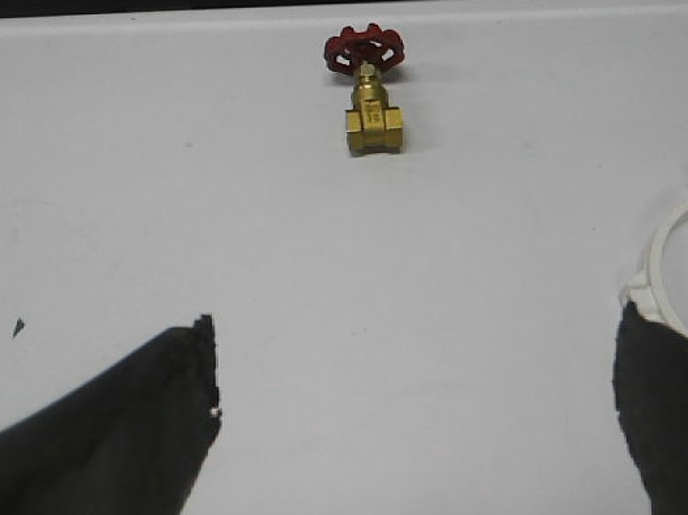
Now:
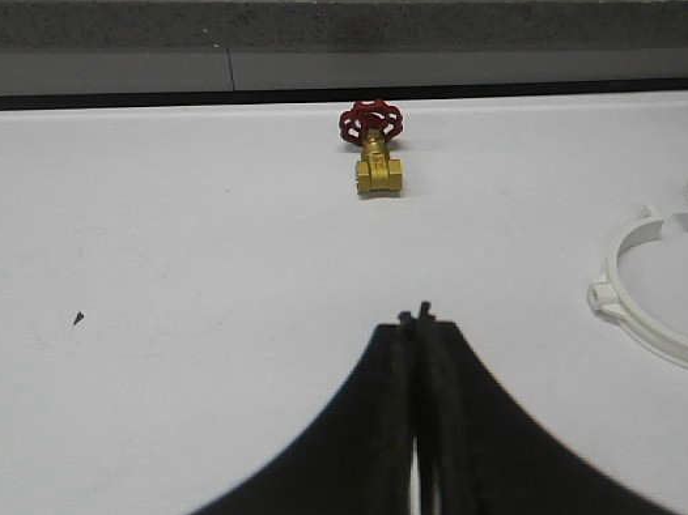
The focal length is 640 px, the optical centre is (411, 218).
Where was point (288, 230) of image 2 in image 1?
[263, 203]
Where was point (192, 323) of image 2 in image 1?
[149, 339]
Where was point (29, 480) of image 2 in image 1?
out of view
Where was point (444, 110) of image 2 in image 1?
[459, 17]
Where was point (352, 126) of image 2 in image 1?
[341, 53]
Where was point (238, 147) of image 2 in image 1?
[201, 77]
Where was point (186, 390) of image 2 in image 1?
hidden
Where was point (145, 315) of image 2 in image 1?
[94, 328]
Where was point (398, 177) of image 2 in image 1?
[397, 131]
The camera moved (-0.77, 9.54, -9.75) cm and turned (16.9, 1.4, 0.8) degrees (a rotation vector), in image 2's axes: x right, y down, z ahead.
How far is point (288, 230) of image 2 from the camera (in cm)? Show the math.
Same point in image 1: (263, 203)
Lens distortion: small
Without the rotation = (263, 203) rotated by (-16.9, -1.4, -0.8) degrees = (241, 399)
Disparity in y = 399 - 230 = 169 px
Pixels from centre = 399 - 218 = 181 px
Depth = (focal length × move down - pixels from centre × move ahead) / disparity = (640 × 9.54 - 181 × (-9.75)) / 169 = (6105.6 - (-1764.75)) / 169 = 7870.35 / 169 = 46.6 cm
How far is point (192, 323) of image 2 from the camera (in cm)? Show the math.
Same point in image 1: (149, 339)
Lens distortion: small
Without the rotation = (149, 339) rotated by (-16.9, -1.4, -0.8) degrees = (104, 560)
Disparity in y = 560 - 323 = 237 px
Pixels from centre = 560 - 218 = 342 px
Depth = (focal length × move down - pixels from centre × move ahead) / disparity = (640 × 9.54 - 342 × (-9.75)) / 237 = (6105.6 - (-3334.5)) / 237 = 9440.1 / 237 = 39.8 cm
